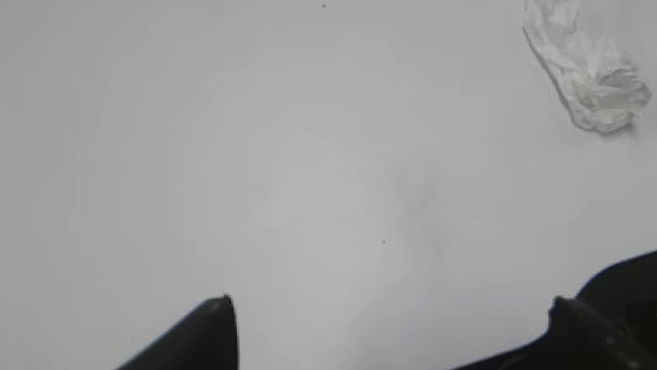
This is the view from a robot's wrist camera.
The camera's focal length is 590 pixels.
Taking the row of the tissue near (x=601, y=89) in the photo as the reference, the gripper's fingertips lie below it.
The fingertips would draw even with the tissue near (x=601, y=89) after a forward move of 23 cm.
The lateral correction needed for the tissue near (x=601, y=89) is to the right.
